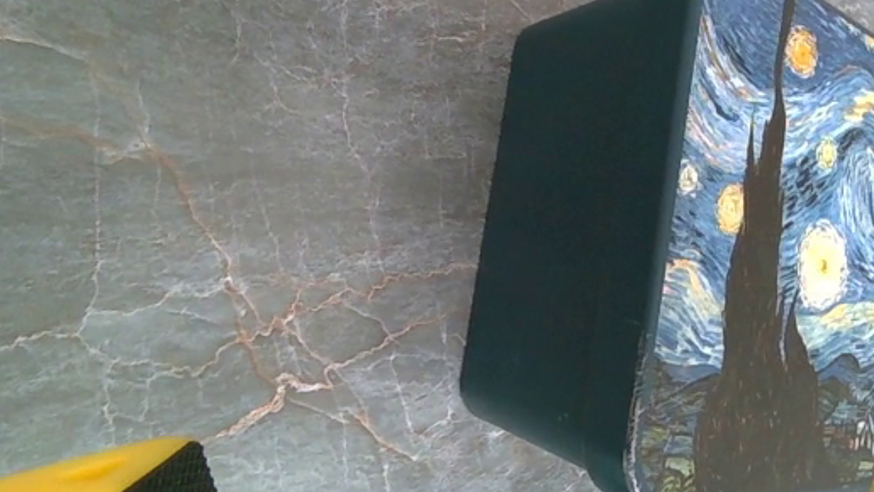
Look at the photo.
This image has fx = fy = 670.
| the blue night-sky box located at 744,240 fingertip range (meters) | 0.083 |
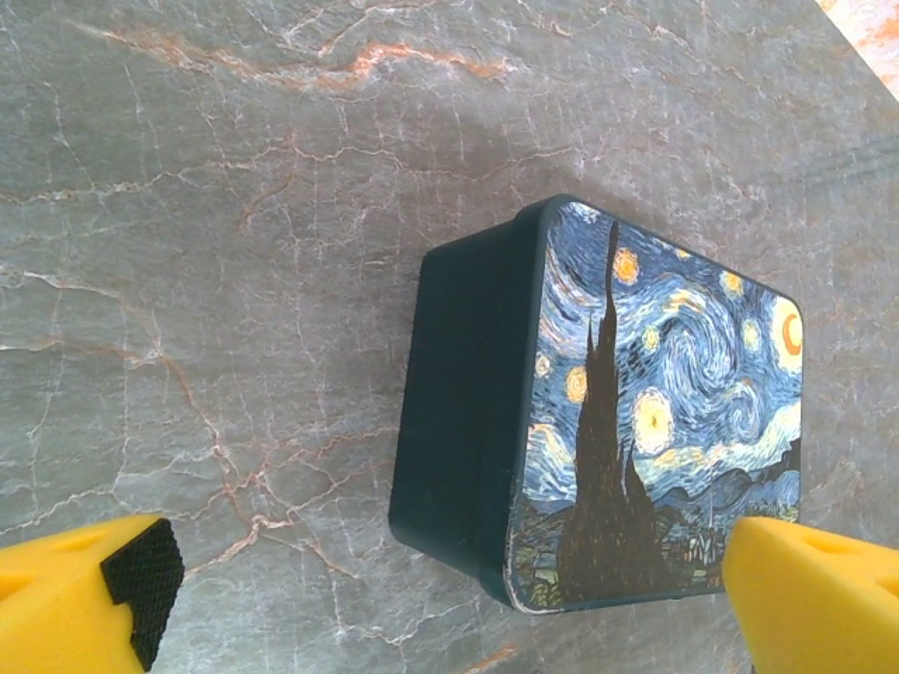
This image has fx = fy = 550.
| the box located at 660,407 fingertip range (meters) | 0.127 |
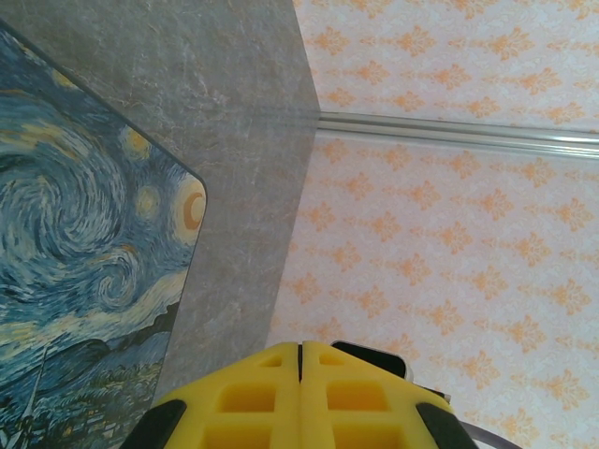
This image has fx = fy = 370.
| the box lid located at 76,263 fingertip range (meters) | 0.083 |
